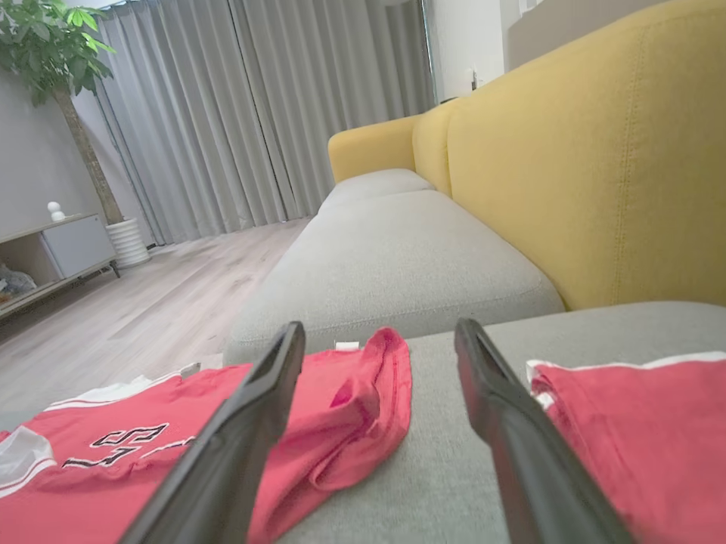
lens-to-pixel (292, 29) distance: 11 ft
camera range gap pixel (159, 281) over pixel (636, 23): 7 ft
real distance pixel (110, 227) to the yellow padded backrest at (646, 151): 11 ft
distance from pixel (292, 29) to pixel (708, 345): 12 ft
